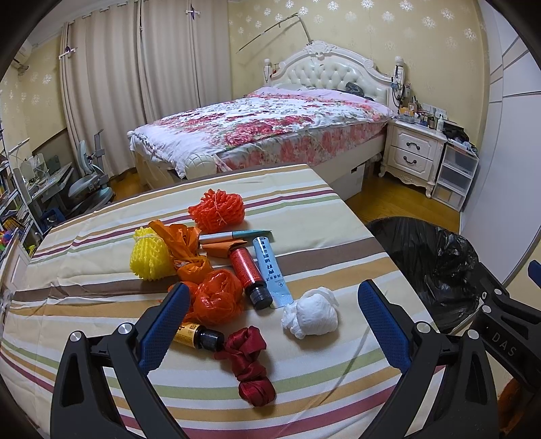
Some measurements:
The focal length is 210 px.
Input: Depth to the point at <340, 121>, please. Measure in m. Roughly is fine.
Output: I'd estimate 0.99 metres.
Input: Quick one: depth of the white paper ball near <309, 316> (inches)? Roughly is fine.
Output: 6 inches.
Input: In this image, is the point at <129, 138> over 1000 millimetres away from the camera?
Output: yes
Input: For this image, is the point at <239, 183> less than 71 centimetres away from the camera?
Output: yes
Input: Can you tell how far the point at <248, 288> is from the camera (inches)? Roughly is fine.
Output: The camera is 8 inches from the point at <248, 288>.
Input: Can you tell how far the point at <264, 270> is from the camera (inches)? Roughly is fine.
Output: Its depth is about 9 inches.
